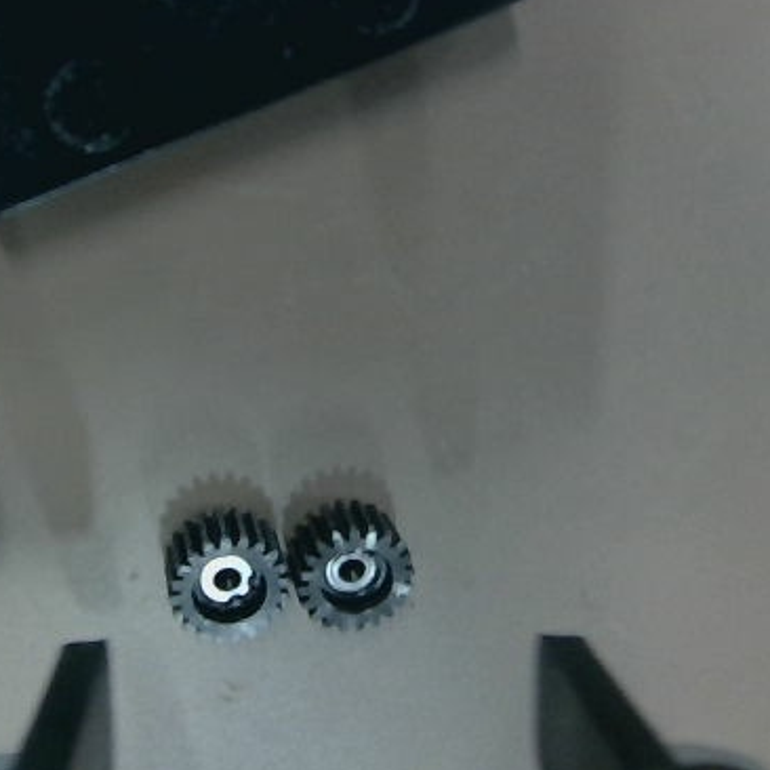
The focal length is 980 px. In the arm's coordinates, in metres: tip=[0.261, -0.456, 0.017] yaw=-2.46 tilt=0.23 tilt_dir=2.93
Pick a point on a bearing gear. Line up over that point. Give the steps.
Bearing gear: at (350, 554)
Spot straight below the gripper: (298, 615)
Error right in the image: about 0.010 m
Error up in the image: about 0.011 m
Image right, in the arm's axes = (cos(yaw), sin(yaw)) = (cos(-2.46), sin(-2.46)) = (-0.777, -0.630)
Image up, in the arm's axes = (-sin(yaw), cos(yaw)) = (0.630, -0.777)
Move = error right * image right + error up * image up = 0.010 * (-0.777, -0.630) + 0.011 * (0.630, -0.777) = (-0.001, -0.015) m
Goal = tip + move = (0.261, -0.456) + (-0.001, -0.015) = (0.260, -0.471) m
Distance to move = sqrt((-0.001)^2 + (-0.015)^2) = 0.015 m
Already lined up (within 0.02 m)? 0.015 < 0.02, so yes
